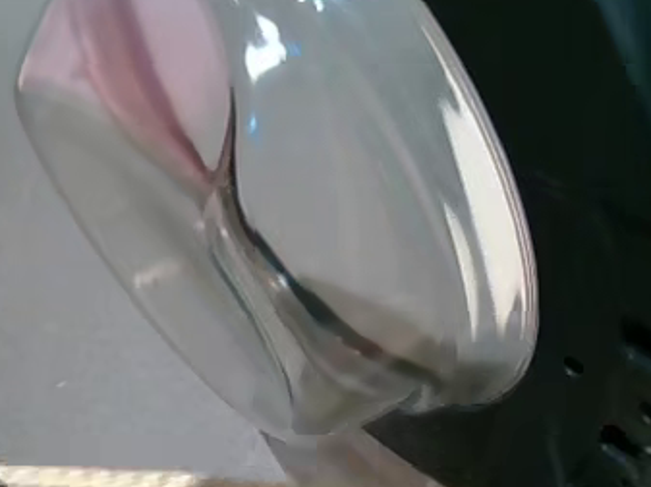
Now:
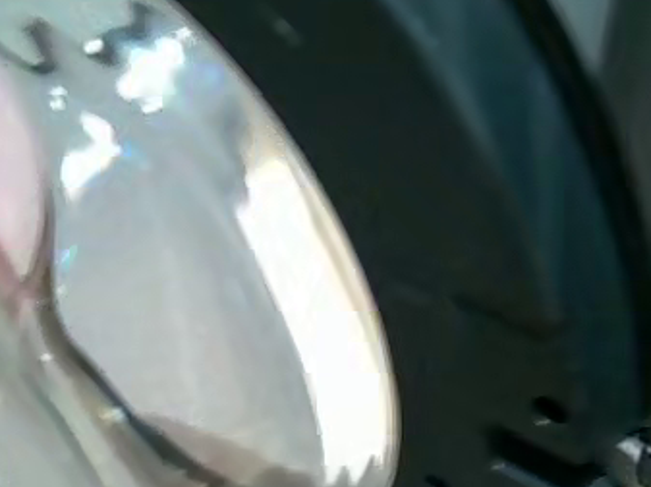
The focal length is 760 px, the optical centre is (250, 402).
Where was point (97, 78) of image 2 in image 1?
out of view
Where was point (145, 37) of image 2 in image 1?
out of view
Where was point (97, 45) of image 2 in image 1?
out of view
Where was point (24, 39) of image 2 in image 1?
out of view
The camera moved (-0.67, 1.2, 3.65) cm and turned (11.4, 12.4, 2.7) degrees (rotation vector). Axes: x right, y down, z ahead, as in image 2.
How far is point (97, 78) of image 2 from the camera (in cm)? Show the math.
Same point in image 1: out of view, so can't triangulate
Depth ≈ 21.7 cm
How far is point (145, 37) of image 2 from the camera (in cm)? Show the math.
Same point in image 1: out of view, so can't triangulate
Depth ≈ 20.8 cm
